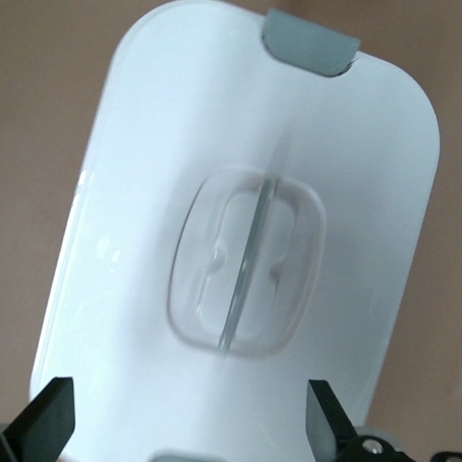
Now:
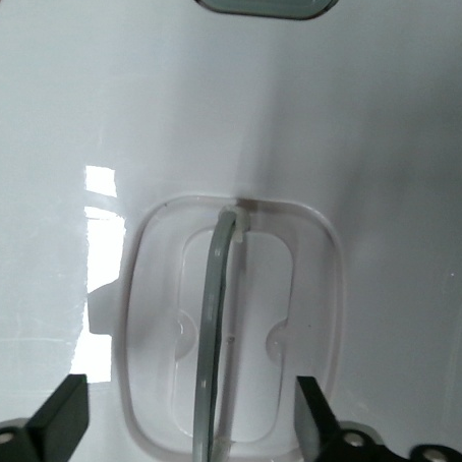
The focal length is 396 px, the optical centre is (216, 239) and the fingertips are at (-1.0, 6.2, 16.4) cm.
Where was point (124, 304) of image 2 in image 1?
[181, 229]
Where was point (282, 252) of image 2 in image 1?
[289, 216]
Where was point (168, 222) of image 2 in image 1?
[220, 182]
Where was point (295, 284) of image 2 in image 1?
[294, 238]
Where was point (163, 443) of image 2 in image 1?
[185, 331]
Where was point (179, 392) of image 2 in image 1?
[205, 298]
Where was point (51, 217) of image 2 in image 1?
[146, 165]
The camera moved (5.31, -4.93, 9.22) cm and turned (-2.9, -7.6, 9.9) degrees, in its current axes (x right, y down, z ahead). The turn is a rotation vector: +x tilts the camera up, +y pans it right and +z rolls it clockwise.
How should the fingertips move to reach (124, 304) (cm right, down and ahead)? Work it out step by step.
Match in image 1: (181, 229)
Lens distortion: small
With the camera's turn undone = (181, 229) rotated by (2.9, 7.6, -9.9) degrees = (230, 211)
Disparity in x = 230 - 124 = 106 px
Pixels from centre = 230 - 216 = 14 px
Depth = (focal length × move right - pixels from centre × move ahead) / disparity = (396 × 5.31 - 14 × 9.22) / 106 = (2102.76 - 129.08) / 106 = 1973.68 / 106 = 18.6 cm
Right of the camera = (x - centre x) × depth / focal length = (124 - 216) × 18.6 / 396 = -4.3 cm
Down from the camera = (y - centre y) × depth / focal length = (304 - 239) × 18.6 / 396 = 3.1 cm
From the fingertips = (right, down, depth) - fingertips = (-4.3, 3.1, 18.6) - (-1.0, 6.2, 16.4) = (-3.3, -3.1, 2.2) cm
Would the fingertips close on that exact spot? no
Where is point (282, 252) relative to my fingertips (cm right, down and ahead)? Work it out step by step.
Match in image 1: (289, 216)
Lens distortion: small
With the camera's turn undone = (289, 216) rotated by (2.9, 7.6, -9.9) degrees = (338, 177)
Disparity in y = 177 - 252 = -75 px
Pixels from centre = 177 - 239 = -62 px
Depth = (focal length × move down - pixels from centre × move ahead) / disparity = (396 × (-4.93) - (-62) × 9.22) / (-75) = (-1952.28 - (-571.64)) / (-75) = -1380.64 / (-75) = 18.4 cm
Right of the camera = (x - centre x) × depth / focal length = (282 - 216) × 18.4 / 396 = 3.1 cm
Down from the camera = (y - centre y) × depth / focal length = (252 - 239) × 18.4 / 396 = 0.6 cm
From the fingertips = (right, down, depth) - fingertips = (3.1, 0.6, 18.4) - (-1.0, 6.2, 16.4) = (4.1, -5.6, 2.0) cm
Would the fingertips close on that exact spot? no
